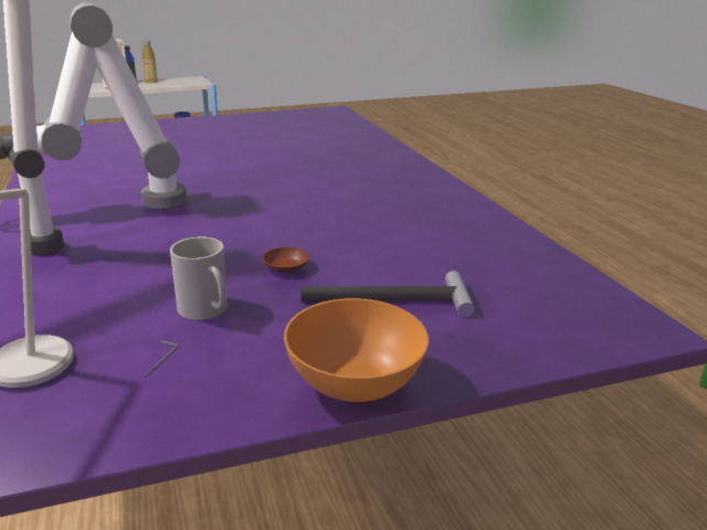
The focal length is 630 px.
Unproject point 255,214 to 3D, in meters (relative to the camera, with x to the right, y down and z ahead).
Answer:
(-0.220, -0.113, 1.396)

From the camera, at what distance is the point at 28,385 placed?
82.3 cm

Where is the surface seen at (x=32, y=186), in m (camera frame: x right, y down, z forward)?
(-0.601, -0.148, 1.139)

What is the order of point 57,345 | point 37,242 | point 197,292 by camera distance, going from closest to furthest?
point 57,345 → point 197,292 → point 37,242

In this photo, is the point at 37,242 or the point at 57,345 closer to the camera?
the point at 57,345

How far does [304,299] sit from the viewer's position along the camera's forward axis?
104.5cm

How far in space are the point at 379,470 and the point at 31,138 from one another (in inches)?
45.30

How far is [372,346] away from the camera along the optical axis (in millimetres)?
910

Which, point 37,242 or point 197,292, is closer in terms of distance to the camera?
point 197,292

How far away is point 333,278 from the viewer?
113.1 cm

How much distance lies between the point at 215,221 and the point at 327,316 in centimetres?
54.8

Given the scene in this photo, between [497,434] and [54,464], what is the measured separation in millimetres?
1347

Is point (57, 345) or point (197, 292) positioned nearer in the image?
point (57, 345)

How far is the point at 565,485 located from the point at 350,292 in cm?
95.6

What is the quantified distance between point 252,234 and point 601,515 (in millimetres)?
1083

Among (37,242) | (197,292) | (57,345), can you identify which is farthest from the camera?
(37,242)

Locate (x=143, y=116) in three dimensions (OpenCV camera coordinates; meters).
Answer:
(-0.454, -0.321, 1.325)

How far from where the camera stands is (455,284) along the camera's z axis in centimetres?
106.9

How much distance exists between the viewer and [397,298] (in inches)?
41.45

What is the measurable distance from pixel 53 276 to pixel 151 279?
18.4 centimetres

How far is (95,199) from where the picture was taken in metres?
1.464

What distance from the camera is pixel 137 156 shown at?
1776mm

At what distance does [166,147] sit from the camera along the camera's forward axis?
1359 mm
